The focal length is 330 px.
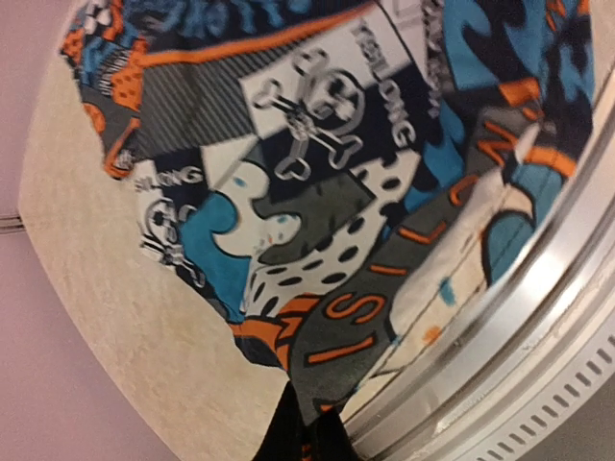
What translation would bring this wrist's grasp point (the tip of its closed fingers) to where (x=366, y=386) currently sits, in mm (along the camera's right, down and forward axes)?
(47, 70, 134)

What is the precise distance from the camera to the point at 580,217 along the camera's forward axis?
15.3 centimetres

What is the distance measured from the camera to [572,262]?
158 millimetres

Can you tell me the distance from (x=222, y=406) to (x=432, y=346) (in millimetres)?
222

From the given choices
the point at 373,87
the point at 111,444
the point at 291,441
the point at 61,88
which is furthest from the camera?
the point at 61,88

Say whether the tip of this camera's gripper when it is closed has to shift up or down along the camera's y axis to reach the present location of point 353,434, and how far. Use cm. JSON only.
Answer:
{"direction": "down", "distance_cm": 12.3}

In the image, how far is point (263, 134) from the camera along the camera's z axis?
0.22 m

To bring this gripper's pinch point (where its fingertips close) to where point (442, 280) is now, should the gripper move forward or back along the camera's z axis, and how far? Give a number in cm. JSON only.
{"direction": "forward", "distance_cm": 9.6}

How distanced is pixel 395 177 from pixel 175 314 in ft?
0.82

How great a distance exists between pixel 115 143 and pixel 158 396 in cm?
30.7

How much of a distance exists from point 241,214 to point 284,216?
3.5cm

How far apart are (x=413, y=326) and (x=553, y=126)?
6.09 inches

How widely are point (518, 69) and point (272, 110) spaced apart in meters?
0.16

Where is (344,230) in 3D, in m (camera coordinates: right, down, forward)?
(0.025, 0.003, 0.207)

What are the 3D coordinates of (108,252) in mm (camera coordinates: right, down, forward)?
(-241, 33, 350)

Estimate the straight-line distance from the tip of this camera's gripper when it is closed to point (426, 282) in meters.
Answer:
0.13

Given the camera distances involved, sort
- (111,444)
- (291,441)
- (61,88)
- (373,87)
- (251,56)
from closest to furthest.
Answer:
(291,441)
(373,87)
(251,56)
(111,444)
(61,88)

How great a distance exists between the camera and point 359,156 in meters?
0.20

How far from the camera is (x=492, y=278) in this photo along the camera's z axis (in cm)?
18.1

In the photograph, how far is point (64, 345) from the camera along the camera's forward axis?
0.43 metres

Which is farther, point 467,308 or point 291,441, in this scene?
point 467,308

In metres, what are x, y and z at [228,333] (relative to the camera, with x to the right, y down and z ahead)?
(-0.069, 0.097, 0.278)

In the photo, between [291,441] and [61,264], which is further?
[61,264]

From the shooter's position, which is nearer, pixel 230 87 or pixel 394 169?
pixel 394 169

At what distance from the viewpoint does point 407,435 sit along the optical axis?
21.4cm

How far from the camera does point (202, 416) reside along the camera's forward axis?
312 millimetres

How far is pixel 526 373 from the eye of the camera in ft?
0.57
